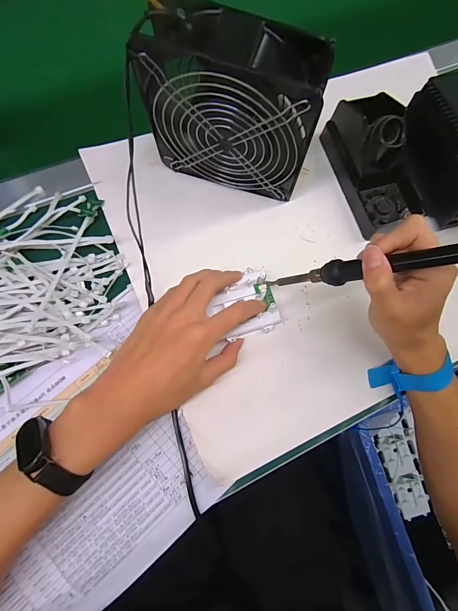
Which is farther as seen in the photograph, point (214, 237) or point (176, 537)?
point (214, 237)

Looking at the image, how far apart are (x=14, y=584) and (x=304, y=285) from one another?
14.32 inches

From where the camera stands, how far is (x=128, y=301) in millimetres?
338

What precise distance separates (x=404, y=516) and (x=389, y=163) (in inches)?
25.50

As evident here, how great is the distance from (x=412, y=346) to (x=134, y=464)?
0.268 meters

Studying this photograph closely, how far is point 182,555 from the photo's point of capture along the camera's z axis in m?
0.445

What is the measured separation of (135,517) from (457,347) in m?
0.395

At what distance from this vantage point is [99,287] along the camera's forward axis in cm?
33.3

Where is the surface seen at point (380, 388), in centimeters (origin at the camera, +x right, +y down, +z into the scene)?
(15.7, 8.5, 31.2)

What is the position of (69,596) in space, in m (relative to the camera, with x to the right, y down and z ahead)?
(-0.128, 0.239, 0.274)

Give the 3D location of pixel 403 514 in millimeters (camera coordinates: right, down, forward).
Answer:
(346, 410, 592)

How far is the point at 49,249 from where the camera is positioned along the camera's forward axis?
0.345 metres

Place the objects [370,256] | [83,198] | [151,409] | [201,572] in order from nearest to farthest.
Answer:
[370,256] < [151,409] < [83,198] < [201,572]

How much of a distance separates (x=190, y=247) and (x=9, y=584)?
0.334m

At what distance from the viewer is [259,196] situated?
37.5 cm

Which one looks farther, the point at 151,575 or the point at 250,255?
the point at 151,575

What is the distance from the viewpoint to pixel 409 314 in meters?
0.234

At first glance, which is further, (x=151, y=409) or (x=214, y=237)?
(x=214, y=237)

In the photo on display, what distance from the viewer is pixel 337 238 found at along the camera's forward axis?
1.160 ft

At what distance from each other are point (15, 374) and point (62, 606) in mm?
196

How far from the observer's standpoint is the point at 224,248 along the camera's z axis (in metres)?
0.365

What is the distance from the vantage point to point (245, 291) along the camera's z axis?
33.4cm

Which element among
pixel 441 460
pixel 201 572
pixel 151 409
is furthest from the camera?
pixel 201 572
